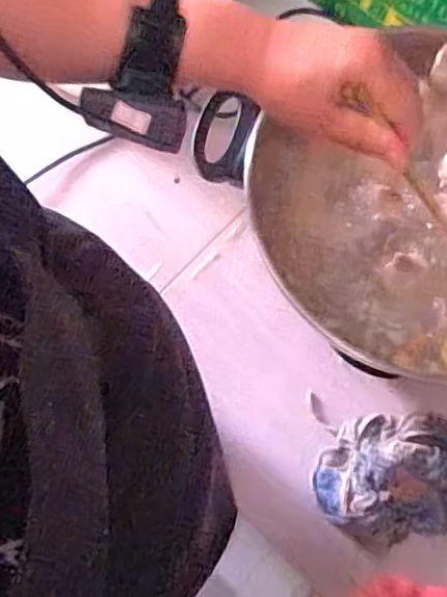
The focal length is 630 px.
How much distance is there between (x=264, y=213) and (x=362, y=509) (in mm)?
278

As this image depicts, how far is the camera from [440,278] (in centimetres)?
54.1

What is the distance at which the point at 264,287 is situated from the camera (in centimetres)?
69.1

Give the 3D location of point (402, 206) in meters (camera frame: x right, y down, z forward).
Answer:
(0.156, -0.084, 0.548)

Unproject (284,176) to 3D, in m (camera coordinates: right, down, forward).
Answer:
(0.055, -0.115, 0.562)

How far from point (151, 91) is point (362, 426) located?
0.409 metres

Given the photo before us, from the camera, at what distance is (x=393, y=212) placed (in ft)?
1.798

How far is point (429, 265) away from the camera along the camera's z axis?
54.2 centimetres

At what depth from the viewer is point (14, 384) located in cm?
26.1

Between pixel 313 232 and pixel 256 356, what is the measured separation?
179 mm

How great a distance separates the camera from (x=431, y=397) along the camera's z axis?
659 mm

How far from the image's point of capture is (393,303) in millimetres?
537

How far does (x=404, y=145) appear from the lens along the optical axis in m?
0.404

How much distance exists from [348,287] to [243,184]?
0.413 ft

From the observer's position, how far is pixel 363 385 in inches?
26.03

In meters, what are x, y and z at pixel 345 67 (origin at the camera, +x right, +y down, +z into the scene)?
(0.075, -0.144, 0.371)
